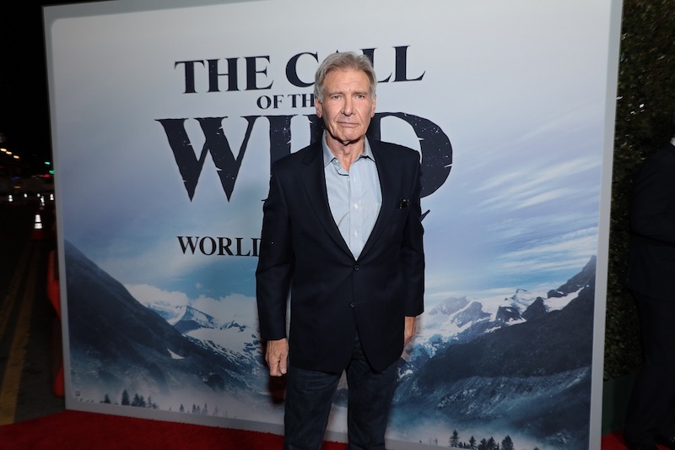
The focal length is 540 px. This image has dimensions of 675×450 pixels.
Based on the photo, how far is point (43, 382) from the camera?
422cm

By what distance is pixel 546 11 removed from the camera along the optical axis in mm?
2568

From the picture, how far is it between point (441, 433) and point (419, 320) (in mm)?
642

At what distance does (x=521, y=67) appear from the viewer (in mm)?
2633

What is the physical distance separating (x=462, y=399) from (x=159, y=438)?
174 centimetres

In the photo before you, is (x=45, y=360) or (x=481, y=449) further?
(x=45, y=360)

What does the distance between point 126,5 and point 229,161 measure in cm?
108

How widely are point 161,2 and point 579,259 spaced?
2.61 m

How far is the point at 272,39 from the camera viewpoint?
9.55 feet

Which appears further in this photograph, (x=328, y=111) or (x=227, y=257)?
(x=227, y=257)

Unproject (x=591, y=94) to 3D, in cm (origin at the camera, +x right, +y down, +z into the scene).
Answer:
(120, -62, 256)

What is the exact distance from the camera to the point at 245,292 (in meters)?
3.11

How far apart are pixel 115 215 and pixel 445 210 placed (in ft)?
6.50

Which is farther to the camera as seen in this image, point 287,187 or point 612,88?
point 612,88

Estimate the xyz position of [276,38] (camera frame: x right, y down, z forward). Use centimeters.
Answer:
(-33, -100, 290)

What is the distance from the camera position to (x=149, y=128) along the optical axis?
3.17m

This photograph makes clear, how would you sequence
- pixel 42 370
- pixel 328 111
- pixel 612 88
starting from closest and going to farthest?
pixel 328 111
pixel 612 88
pixel 42 370

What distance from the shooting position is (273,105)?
2951 millimetres

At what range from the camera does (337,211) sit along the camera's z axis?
6.65ft

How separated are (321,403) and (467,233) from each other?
118 cm

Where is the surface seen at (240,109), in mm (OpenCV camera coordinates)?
(-540, -641, 3000)

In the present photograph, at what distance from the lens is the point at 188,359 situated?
326cm

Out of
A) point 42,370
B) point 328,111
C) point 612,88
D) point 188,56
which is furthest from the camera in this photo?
point 42,370
